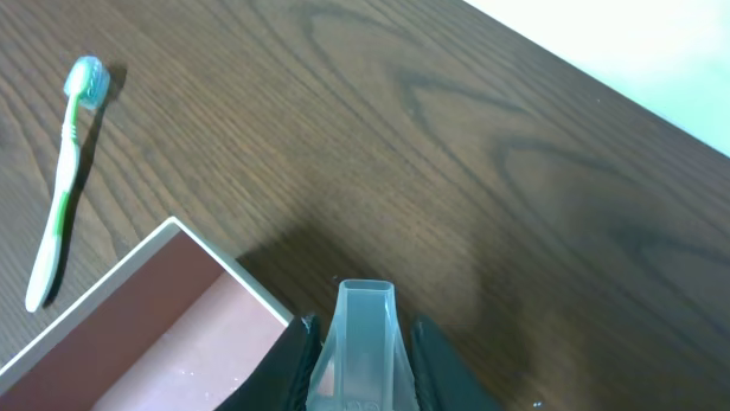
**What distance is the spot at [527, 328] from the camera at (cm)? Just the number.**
24.4

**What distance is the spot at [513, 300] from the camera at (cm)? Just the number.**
25.0

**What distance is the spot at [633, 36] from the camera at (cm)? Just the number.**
26.3

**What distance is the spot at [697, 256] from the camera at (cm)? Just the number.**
26.0

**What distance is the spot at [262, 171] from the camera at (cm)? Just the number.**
28.1

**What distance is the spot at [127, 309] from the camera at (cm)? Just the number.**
18.6

